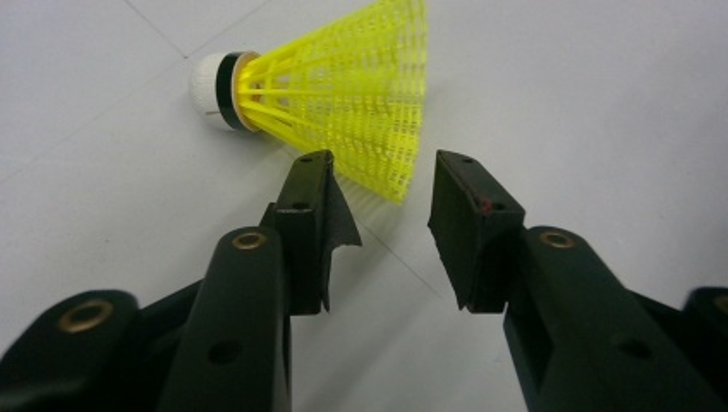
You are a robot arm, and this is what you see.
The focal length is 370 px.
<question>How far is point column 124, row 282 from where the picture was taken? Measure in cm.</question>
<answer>Close to 12.3 cm.</answer>
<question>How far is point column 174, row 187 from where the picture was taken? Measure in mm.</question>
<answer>Maybe 135 mm.</answer>
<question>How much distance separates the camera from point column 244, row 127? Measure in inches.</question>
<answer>Depth: 5.2 in.</answer>
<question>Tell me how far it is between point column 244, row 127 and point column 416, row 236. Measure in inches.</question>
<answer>2.9 in or so.</answer>
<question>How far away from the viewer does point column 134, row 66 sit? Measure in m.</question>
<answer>Around 0.148 m.</answer>
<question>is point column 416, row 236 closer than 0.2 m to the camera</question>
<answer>Yes.</answer>
